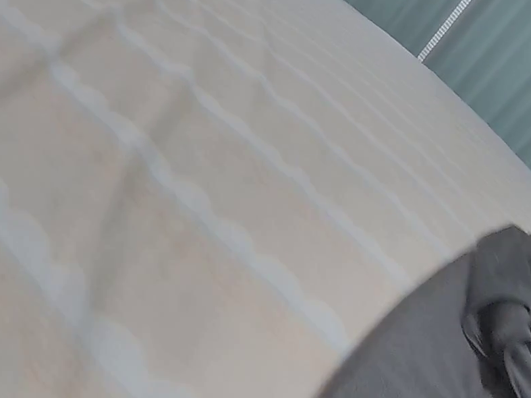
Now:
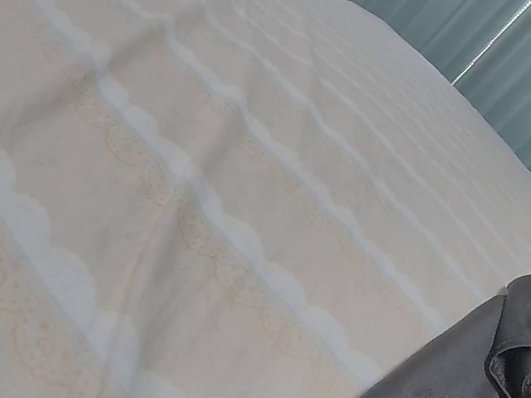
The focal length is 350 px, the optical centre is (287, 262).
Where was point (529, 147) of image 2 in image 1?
[502, 116]
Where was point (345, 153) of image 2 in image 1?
[298, 119]
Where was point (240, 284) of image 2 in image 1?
[189, 236]
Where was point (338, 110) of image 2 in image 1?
[291, 82]
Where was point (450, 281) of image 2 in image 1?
[411, 234]
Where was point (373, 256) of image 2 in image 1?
[327, 211]
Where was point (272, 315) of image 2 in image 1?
[222, 263]
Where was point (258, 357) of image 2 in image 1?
[208, 300]
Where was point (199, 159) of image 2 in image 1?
[148, 129]
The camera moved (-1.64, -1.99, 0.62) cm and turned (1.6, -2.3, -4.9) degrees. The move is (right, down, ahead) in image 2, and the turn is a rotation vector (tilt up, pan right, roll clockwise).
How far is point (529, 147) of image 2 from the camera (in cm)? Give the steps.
Match in image 1: (502, 116)
Lens distortion: too large to triangulate
Depth by eye ≈ 127.7 cm
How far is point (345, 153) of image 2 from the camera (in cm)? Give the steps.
Match in image 1: (298, 119)
Lens distortion: too large to triangulate
Depth by eye ≈ 26.2 cm
